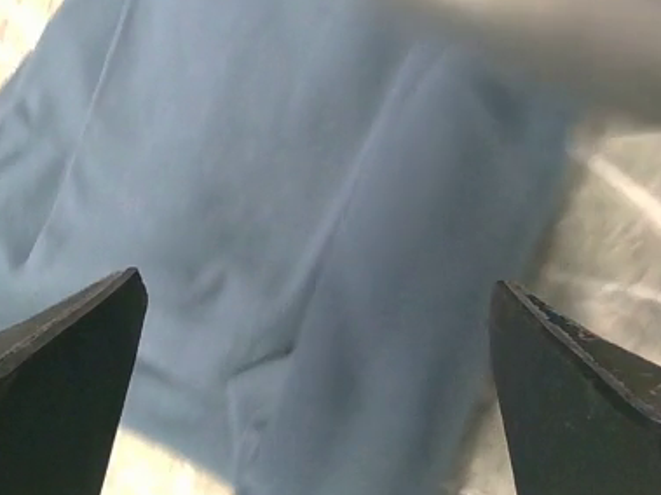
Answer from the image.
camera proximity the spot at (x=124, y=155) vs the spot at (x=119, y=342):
the spot at (x=119, y=342)
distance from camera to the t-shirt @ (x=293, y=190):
25 centimeters
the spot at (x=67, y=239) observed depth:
28 centimeters
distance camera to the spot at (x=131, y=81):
28 centimeters
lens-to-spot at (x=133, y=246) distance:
27 centimeters
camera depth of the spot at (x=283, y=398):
24 centimeters
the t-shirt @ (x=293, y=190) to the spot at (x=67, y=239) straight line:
10 centimeters
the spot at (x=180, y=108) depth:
27 centimeters
